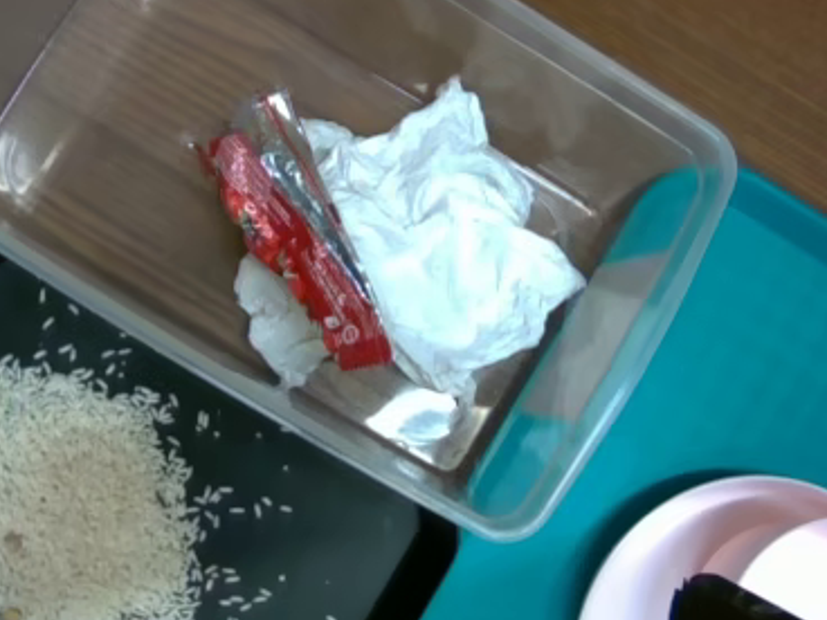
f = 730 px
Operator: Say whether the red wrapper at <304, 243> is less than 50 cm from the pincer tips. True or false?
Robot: true
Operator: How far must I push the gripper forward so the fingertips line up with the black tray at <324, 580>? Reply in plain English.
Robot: Counting only the direction the gripper points, the black tray at <324, 580> is ahead of the jaw tips by 20.2 cm.
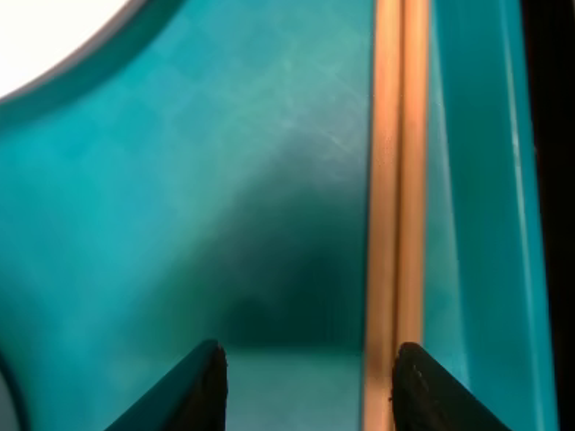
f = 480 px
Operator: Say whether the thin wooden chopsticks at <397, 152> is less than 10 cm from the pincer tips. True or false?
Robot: true
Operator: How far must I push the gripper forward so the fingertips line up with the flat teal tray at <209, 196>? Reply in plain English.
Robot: Counting only the direction the gripper points, the flat teal tray at <209, 196> is ahead of the jaw tips by 4.4 cm.
